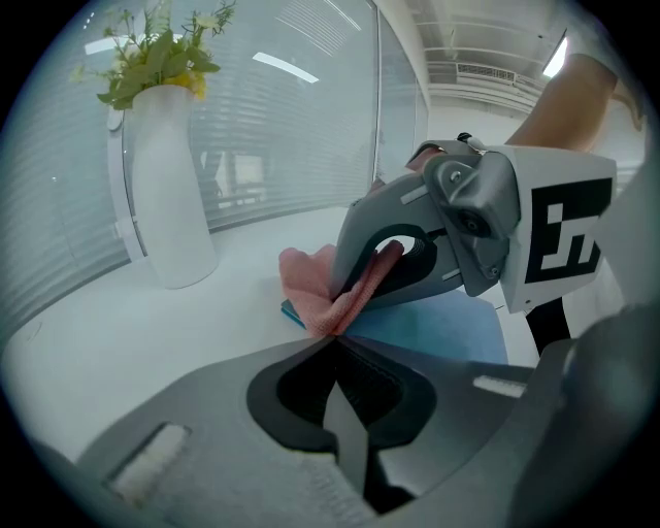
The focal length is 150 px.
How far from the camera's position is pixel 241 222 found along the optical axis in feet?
1.311

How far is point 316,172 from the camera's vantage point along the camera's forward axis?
1.815 ft

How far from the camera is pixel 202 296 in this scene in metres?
0.151

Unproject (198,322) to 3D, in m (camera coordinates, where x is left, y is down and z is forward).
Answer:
(0.129, 0.060, 0.121)

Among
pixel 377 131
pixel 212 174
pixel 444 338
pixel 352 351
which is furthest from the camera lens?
pixel 377 131

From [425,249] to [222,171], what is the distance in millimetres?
455

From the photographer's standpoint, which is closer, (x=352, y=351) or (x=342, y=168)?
(x=352, y=351)

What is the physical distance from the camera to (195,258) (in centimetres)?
16.6

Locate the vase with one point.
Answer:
(170, 186)

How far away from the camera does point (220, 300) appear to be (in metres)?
0.150

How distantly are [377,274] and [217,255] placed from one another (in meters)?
0.262

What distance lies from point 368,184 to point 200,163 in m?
0.848

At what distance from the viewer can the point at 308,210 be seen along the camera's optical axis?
1.950 feet

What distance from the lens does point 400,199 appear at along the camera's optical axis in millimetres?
86

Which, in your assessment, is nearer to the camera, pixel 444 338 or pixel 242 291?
pixel 444 338

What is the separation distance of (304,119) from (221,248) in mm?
506

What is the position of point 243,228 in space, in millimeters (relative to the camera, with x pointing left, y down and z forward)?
(224, -86, 371)

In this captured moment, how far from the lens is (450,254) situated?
0.093 m
